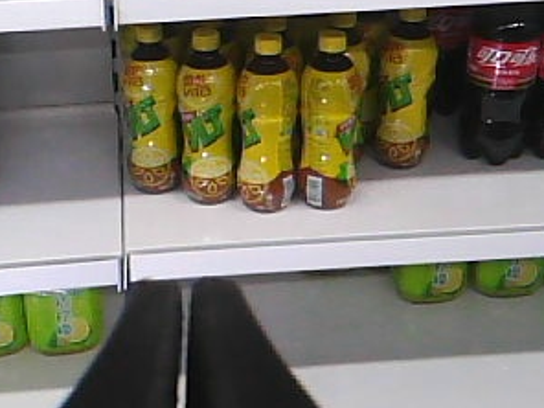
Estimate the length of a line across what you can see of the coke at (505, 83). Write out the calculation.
Actual size: about 7.0 cm
Edges: (468, 79), (530, 86)
Apparent size = sqrt((530 - 468)^2 + (86 - 79)^2) = 62 px
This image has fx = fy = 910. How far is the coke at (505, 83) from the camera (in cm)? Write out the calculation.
Depth = focal length * actual size / apparent size = 910 * 7.0 / 62 = 102.7 cm
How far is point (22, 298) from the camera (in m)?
1.178
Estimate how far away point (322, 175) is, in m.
1.007
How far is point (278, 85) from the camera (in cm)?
96.3
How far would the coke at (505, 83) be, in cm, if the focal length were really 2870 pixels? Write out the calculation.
Depth = focal length * actual size / apparent size = 2870 * 7.0 / 62 = 324.0 cm
